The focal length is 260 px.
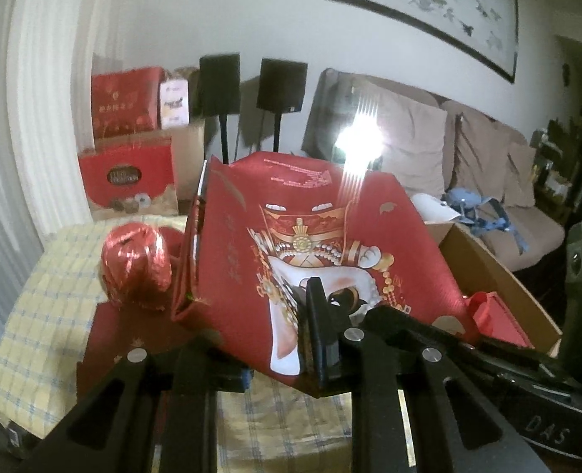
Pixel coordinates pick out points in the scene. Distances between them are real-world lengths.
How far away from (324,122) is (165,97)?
2.410 feet

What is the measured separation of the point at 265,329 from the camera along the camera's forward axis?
0.08 metres

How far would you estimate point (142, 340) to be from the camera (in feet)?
0.81

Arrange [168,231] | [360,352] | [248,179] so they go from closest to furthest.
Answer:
[360,352]
[248,179]
[168,231]

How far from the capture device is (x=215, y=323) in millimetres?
72

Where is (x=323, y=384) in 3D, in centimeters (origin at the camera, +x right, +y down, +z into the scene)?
(1.0, 4.6, 7.1)

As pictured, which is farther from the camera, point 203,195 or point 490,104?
point 490,104

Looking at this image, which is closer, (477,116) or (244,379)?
(244,379)

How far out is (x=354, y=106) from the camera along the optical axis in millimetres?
962

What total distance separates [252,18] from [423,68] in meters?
0.99

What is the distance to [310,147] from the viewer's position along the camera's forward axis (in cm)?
124.1

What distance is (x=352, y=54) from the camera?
102.3 centimetres

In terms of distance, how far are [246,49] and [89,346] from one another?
121.4 centimetres

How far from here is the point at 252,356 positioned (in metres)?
0.07

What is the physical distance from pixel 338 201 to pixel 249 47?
3.741 ft

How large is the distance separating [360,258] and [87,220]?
2.492 feet

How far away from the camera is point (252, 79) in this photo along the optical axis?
3.361 feet

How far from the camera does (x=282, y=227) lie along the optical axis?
16.3 cm

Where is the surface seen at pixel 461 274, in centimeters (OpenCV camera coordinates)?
(39.2, 9.3, 49.3)

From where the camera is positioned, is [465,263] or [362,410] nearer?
[362,410]

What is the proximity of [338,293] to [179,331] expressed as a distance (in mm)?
215

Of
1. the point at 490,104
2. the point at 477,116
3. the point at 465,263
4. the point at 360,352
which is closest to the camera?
the point at 360,352

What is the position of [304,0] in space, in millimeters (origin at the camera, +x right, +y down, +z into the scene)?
(77, -1094, 817)
